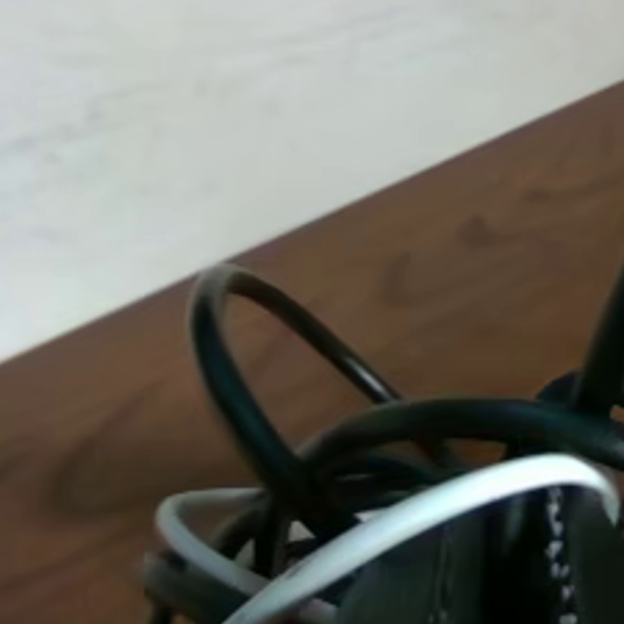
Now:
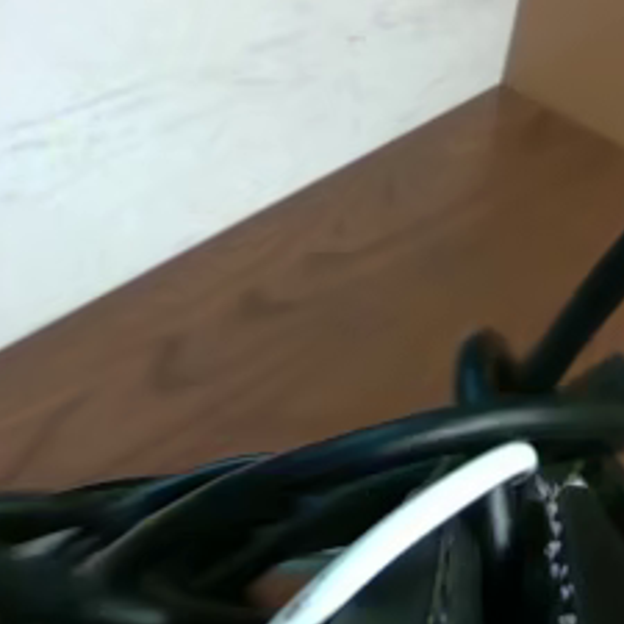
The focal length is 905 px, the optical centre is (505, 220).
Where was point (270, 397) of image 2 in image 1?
[489, 321]
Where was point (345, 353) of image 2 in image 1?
[560, 287]
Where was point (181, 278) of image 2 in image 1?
[410, 200]
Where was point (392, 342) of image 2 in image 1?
[605, 282]
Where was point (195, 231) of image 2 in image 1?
[424, 157]
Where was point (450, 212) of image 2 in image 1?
out of view
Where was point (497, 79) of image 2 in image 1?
out of view
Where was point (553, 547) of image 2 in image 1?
on the gripper
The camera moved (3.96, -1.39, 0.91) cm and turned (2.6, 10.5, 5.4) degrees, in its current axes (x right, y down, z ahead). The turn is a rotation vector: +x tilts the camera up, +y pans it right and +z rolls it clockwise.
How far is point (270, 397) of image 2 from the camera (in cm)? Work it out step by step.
Same point in image 1: (489, 321)
Lens distortion: small
Corrected for the turn = (489, 321) rotated by (-2.6, -10.5, -5.4) degrees = (332, 374)
Disparity in x = 332 - 270 = 62 px
Pixels from centre = 332 - 505 = -173 px
Depth = (focal length * move right - pixels from centre * move ahead) / disparity = (905 * 3.96 - (-173) * 0.91) / 62 = (3583.8 - (-157.43)) / 62 = 3741.23 / 62 = 60.3 cm
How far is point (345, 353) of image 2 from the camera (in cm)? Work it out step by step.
Same point in image 1: (560, 287)
Lens distortion: small
Corrected for the turn = (560, 287) rotated by (-2.6, -10.5, -5.4) degrees = (402, 331)
Disparity in x = 402 - 345 = 57 px
Pixels from centre = 402 - 505 = -103 px
Depth = (focal length * move right - pixels from centre * move ahead) / disparity = (905 * 3.96 - (-103) * 0.91) / 57 = (3583.8 - (-93.73)) / 57 = 3677.53 / 57 = 64.5 cm
